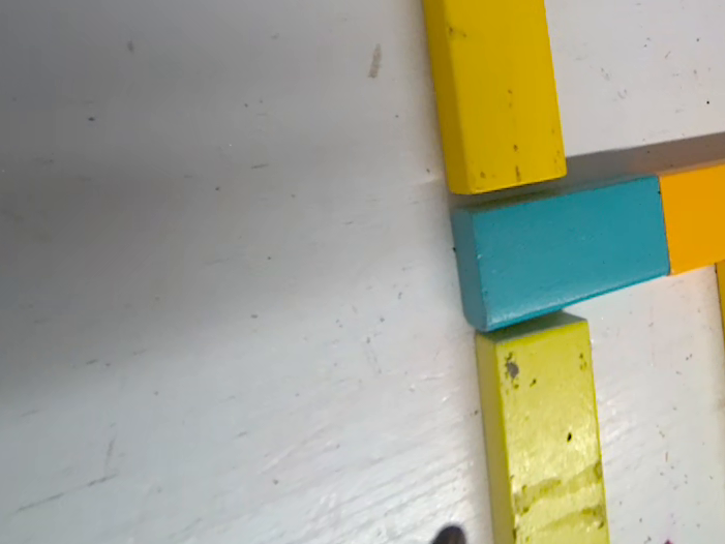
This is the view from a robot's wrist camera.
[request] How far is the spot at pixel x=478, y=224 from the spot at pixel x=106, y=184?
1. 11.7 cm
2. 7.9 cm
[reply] 2
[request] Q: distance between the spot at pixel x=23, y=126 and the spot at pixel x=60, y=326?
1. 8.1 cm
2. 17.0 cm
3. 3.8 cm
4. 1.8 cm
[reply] 3
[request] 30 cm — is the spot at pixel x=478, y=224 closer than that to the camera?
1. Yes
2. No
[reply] 1
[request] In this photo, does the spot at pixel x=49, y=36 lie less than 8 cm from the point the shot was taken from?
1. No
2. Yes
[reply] 1
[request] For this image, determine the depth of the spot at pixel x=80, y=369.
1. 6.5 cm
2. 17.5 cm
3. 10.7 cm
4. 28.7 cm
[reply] 2
